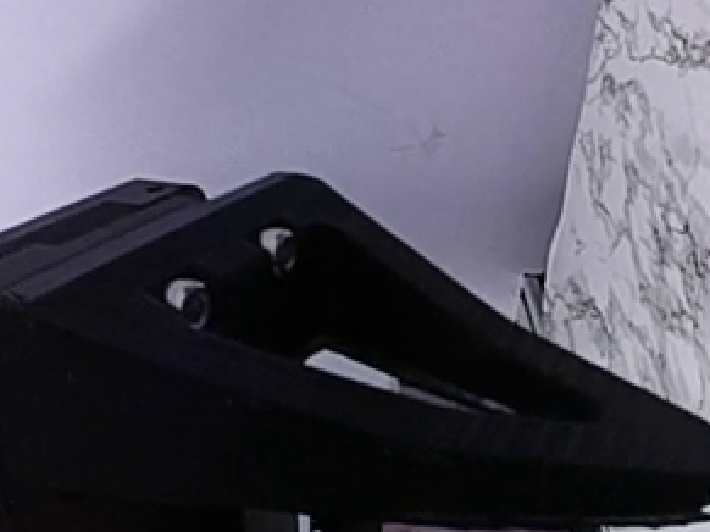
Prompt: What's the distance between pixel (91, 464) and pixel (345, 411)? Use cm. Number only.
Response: 2.8

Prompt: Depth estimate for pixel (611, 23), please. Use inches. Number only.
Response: 17.1

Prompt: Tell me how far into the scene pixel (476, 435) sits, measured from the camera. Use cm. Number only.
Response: 8.4

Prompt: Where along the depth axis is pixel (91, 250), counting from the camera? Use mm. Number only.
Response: 97

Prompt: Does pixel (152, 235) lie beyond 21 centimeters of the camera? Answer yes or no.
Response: No.

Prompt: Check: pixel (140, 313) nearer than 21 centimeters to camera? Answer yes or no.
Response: Yes.

